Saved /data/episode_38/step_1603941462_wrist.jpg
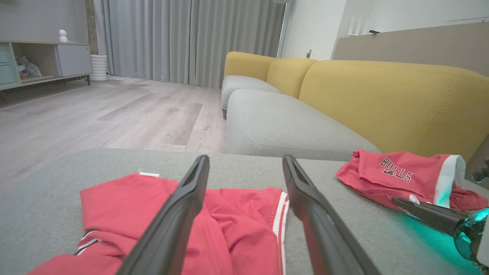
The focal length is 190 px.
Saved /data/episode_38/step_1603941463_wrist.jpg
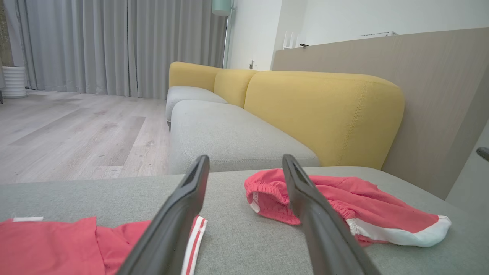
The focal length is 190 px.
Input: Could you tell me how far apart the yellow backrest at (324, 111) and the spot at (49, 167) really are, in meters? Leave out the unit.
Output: 1.41
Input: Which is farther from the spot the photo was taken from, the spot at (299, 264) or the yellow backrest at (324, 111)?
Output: yellow backrest at (324, 111)
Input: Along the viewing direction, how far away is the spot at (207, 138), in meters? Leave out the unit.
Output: 0.67
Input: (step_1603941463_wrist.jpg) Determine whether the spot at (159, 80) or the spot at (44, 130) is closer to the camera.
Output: spot at (44, 130)
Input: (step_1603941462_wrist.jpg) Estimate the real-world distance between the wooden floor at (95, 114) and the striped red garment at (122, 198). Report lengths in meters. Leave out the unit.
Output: 1.69
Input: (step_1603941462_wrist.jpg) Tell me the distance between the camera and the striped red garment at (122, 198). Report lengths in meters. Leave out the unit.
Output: 0.21
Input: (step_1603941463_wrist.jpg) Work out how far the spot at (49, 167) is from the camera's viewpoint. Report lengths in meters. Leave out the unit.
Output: 0.94
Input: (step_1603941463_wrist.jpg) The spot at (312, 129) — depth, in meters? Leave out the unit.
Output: 0.86
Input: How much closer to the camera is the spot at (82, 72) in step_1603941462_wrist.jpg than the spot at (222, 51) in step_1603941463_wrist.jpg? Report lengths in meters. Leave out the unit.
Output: 1.28
